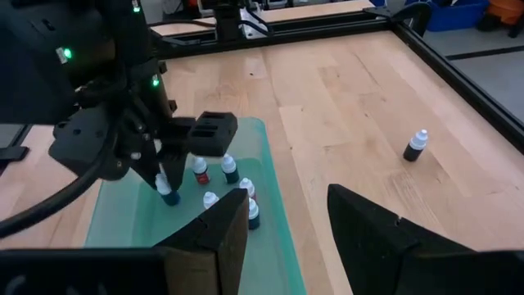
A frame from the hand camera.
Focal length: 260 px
Sideways, where's the bottle near column 417, row 143 compared to the fingertips (centimeters)? Use a full sentence.
Answer: In the left-right direction, the bottle near column 417, row 143 is displaced from the claw by 18.5 centimeters right.
left or right of the gripper, the white cap near column 208, row 195? Use a full sentence.
Answer: To grasp the white cap near column 208, row 195, the jaws have to slide left.
How far ahead, along the approach direction, is the white cap near column 208, row 195 from the gripper fingers (centimeters)? Use a full sentence.
Answer: Counting only the direction the gripper points, the white cap near column 208, row 195 is ahead of the jaw tips by 15.9 centimeters.
In the robot's wrist image, does the tool tip move up or down to aim at the white cap near column 208, row 195? Use a full sentence.
Answer: From the wrist cam's viewpoint, getting the tool on the white cap near column 208, row 195 means going down.
gripper pushed 40 centimeters where it points... still short of the bottle near column 417, row 143? (yes/no)
Answer: No.
